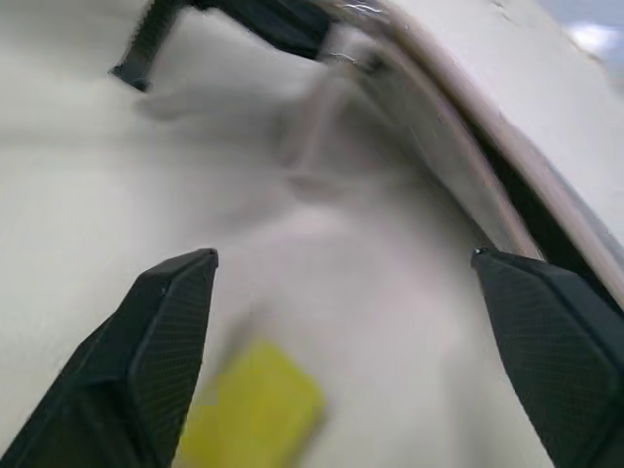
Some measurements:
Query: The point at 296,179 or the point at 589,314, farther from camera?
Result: point at 296,179
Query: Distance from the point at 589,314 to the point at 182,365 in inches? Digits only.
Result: 3
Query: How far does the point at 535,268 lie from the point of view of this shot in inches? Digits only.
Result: 3
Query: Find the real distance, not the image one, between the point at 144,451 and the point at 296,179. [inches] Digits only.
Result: 5
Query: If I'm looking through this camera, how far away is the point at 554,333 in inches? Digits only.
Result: 3
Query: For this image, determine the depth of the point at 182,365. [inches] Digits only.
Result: 3
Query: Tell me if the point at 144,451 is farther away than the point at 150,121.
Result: nope
